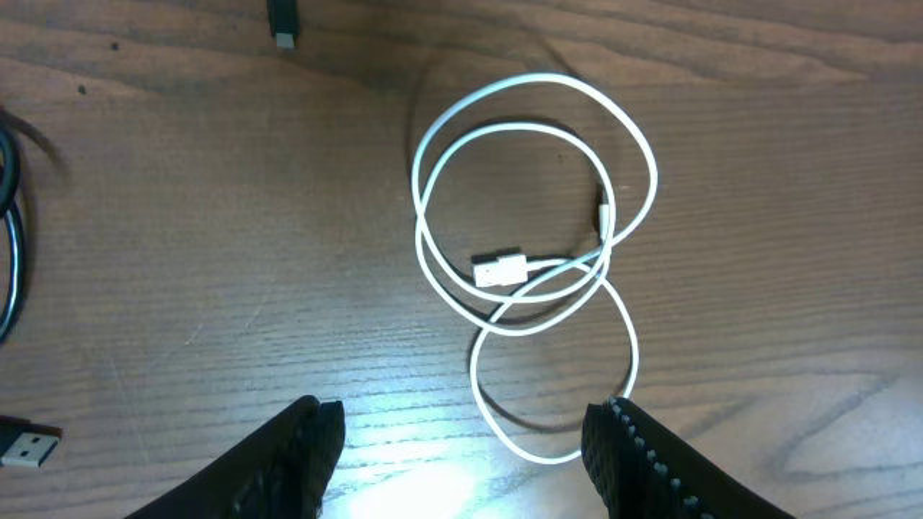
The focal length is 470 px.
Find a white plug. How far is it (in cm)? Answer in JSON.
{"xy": [501, 273], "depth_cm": 22.7}
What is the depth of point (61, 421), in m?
0.194
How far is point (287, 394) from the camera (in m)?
0.213
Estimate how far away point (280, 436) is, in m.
0.078
